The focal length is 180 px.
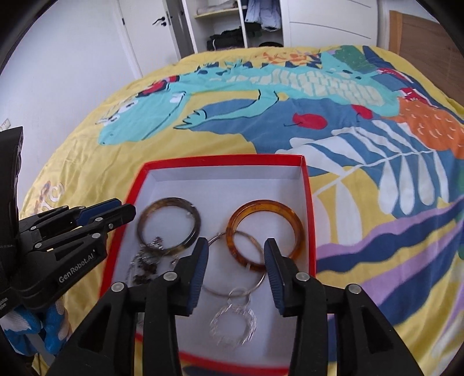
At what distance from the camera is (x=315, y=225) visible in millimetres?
169

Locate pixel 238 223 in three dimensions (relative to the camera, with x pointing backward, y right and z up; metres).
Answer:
(-0.185, 0.002, -0.026)

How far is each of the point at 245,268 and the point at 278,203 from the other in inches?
2.90

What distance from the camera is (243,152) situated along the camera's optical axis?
0.238m

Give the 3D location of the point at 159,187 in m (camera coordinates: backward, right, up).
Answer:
(-0.233, -0.105, 0.014)

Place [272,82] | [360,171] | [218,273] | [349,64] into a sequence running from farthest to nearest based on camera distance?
[349,64]
[272,82]
[360,171]
[218,273]

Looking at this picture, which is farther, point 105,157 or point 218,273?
point 105,157

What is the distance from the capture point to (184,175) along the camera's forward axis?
0.223 meters

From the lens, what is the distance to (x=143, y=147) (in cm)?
30.3

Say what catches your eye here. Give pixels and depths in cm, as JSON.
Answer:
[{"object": "red-walled white-floored box", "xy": [309, 208], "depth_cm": 15.2}]

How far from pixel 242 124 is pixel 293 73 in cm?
30.8

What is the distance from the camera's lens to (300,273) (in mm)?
78

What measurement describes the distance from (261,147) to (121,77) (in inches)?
91.79

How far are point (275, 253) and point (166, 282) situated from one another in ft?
0.200

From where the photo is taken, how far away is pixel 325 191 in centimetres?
18.8

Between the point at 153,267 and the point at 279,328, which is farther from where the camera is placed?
the point at 153,267

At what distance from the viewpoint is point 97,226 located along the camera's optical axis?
107mm

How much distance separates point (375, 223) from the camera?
154 mm
